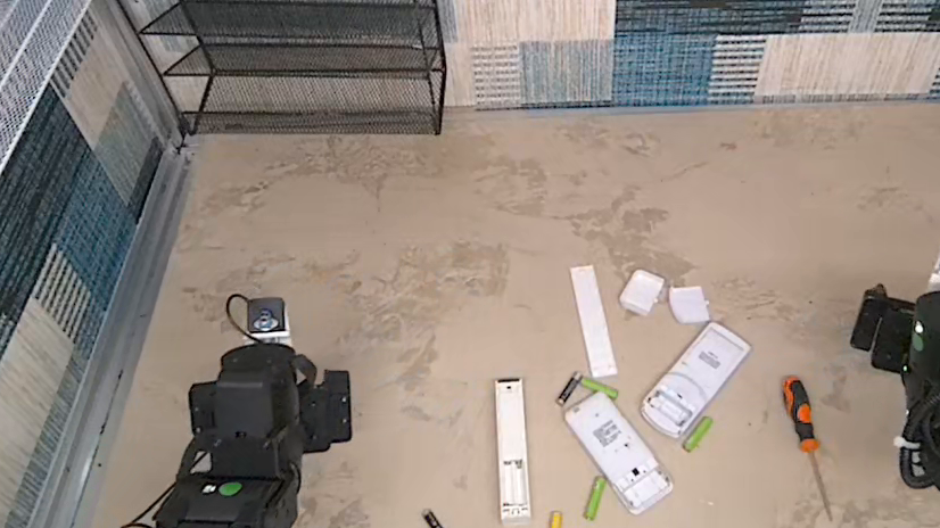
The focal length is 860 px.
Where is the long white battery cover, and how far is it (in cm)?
(587, 288), 105.2 cm
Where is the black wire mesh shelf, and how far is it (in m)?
(254, 2), 1.122 m
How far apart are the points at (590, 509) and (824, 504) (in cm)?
24.0
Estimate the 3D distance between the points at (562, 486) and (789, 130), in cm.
61.8
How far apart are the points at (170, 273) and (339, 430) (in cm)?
40.2
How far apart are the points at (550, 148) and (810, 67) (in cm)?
39.6
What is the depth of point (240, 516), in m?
0.591
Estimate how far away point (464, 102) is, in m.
1.266
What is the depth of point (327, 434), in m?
0.793
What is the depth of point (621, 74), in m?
1.242
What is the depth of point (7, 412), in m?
0.876
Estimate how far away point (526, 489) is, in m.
0.874
